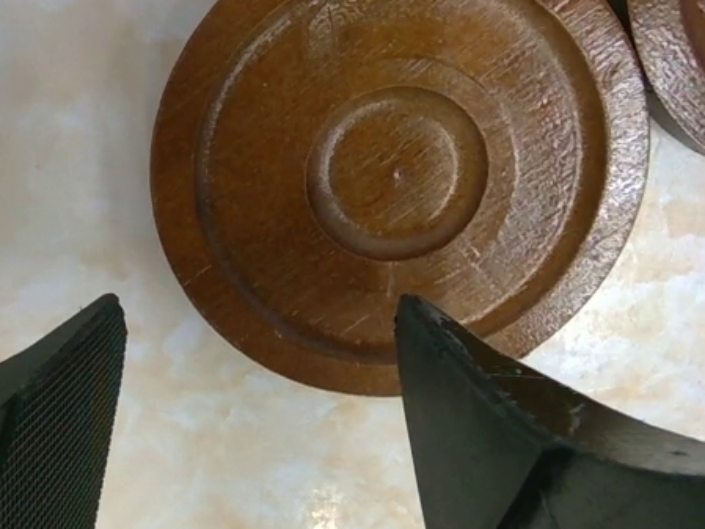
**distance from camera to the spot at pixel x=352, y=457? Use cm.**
19.2cm

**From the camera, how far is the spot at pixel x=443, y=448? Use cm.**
11.7cm

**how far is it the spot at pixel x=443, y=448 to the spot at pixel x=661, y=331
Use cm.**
9.8cm

